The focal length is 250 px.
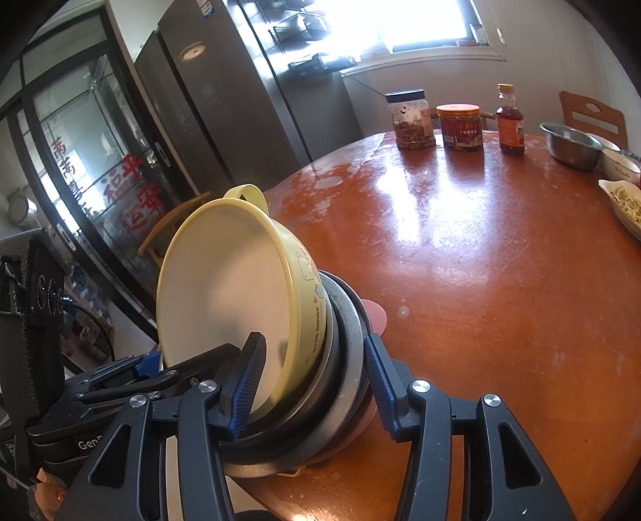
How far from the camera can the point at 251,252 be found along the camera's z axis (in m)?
0.141

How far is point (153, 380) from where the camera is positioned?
0.095 m

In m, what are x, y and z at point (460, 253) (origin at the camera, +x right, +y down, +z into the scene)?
(0.151, -0.022, 0.228)

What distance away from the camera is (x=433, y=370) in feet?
0.520

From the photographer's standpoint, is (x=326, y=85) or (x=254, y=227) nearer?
(x=254, y=227)

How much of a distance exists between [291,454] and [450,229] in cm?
27.5

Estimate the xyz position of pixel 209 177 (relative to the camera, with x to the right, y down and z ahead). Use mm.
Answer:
(-630, -568, 1278)

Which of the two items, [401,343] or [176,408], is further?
[401,343]

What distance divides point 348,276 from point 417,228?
10.7 centimetres

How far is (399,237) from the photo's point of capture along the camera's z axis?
280 mm

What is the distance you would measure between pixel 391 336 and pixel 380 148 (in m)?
0.523

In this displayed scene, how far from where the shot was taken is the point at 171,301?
14.1 cm

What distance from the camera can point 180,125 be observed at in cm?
107.5

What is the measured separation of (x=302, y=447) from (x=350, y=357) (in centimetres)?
4.9

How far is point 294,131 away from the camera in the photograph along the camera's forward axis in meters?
0.861

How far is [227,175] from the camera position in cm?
118.2

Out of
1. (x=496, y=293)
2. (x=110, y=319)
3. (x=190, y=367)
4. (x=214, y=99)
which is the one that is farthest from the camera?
(x=110, y=319)

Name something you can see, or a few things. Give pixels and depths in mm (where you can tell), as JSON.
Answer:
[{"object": "table", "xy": [501, 281], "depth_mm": 185}, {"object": "yellow bowl", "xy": [240, 289], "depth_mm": 150}, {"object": "glass door", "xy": [120, 180]}, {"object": "steel bowl", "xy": [571, 148]}]
